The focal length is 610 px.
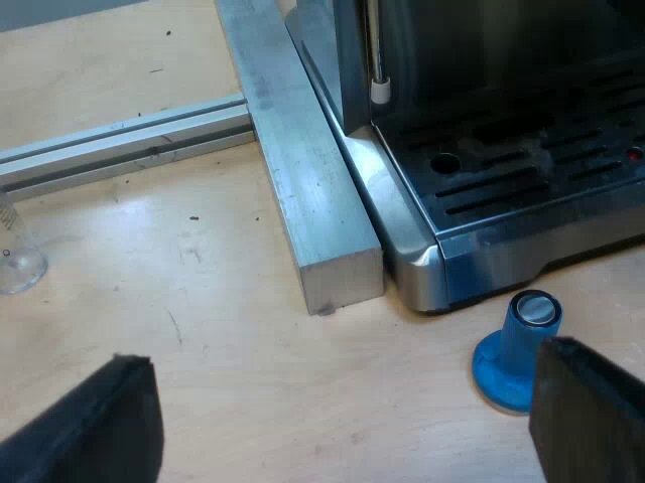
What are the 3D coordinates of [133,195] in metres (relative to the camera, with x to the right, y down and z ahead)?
(-0.155, -0.048, 0.484)

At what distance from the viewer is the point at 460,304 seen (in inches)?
15.31

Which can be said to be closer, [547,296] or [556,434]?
[556,434]

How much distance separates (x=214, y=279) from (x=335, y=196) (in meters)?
0.10

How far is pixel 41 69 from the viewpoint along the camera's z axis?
609 millimetres

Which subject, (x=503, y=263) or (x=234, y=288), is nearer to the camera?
(x=503, y=263)

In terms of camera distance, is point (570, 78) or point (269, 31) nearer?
point (570, 78)

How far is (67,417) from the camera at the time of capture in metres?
0.09

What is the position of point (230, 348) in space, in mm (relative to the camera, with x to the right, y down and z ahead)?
(-63, 58, 386)

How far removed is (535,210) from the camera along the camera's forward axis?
1.183 ft

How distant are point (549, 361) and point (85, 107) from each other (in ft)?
1.79

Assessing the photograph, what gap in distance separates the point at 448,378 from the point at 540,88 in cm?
21.7

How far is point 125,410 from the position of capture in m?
0.10

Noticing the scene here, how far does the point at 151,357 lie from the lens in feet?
1.27

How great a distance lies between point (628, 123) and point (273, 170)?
233 millimetres

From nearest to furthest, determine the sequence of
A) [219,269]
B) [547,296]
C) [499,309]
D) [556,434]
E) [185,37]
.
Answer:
[556,434]
[547,296]
[499,309]
[219,269]
[185,37]

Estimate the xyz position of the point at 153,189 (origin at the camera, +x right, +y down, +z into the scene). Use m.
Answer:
(-0.140, -0.053, 0.486)

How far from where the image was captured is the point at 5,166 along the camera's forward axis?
1.564 ft

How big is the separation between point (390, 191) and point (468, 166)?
0.05 meters

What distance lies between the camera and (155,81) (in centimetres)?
57.7

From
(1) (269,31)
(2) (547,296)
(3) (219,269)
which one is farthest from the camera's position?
(1) (269,31)

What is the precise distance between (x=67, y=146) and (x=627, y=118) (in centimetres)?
41.2

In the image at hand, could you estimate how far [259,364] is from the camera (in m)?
0.38
